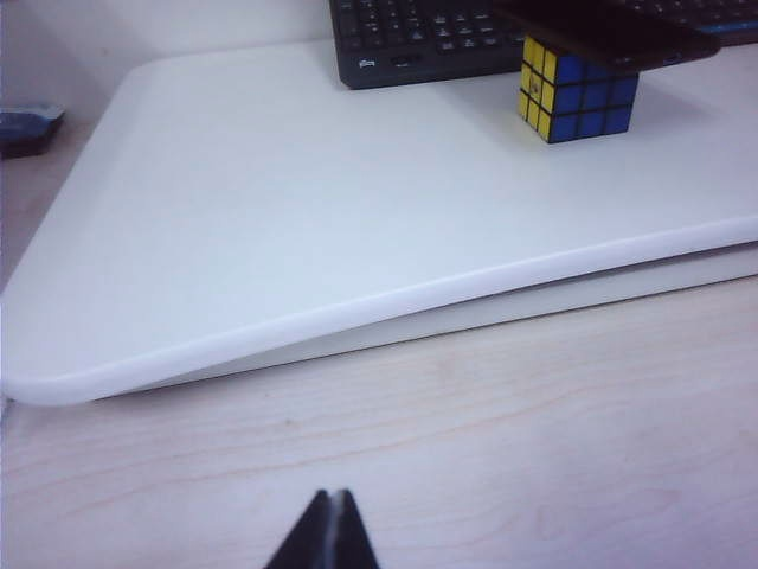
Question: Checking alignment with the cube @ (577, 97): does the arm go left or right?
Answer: right

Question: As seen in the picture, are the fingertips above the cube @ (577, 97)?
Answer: no

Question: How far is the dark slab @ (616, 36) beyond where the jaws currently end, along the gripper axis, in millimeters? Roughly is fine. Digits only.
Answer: 263

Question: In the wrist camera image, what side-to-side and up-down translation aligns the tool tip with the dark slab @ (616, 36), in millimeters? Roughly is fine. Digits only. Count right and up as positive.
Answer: [+132, +55]

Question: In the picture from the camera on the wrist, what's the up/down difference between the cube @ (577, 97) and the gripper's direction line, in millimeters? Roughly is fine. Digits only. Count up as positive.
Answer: +19

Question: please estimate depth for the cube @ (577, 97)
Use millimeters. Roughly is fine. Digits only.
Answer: 333

